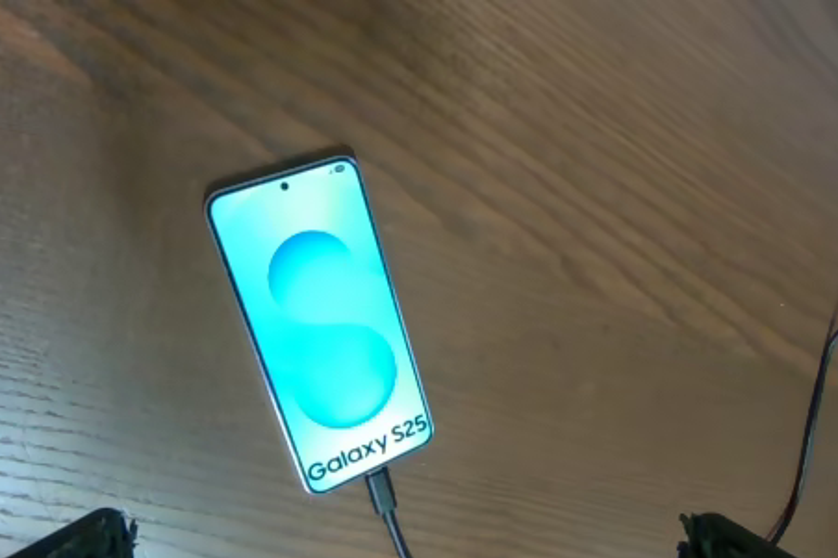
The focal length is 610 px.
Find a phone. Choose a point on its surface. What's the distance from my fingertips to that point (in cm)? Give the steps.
Where the fingertips would meet: at (397, 548), depth ≈ 9.5 cm
Phone: at (290, 215), depth ≈ 25.8 cm
Ahead = object depth - fingertip depth = 25.8 - 9.5 = 16.3 cm
Right of the fingertips ≈ -4.8 cm
Down from the fingertips ≈ -8.5 cm
Total distance = √(ahead² + right² + down²) = √(16.3² + (-4.8)² + (-8.5)²) = 19.0 cm
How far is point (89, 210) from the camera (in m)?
0.232
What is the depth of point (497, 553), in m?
0.350
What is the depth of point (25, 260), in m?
0.225
